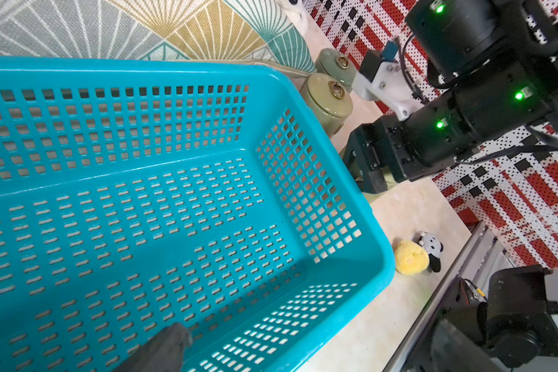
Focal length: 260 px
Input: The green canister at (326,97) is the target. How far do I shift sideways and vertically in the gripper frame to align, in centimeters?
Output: 3.1 centimeters right and 3.1 centimeters up.
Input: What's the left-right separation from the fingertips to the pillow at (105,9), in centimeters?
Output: 16.3 centimeters left.
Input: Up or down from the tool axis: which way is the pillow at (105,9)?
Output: Up.
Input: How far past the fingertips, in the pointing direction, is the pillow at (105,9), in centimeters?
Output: Roughly 19.2 centimeters.
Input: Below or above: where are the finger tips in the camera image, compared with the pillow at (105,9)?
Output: Below.
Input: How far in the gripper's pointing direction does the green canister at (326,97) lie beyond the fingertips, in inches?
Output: Roughly 12.8 inches.
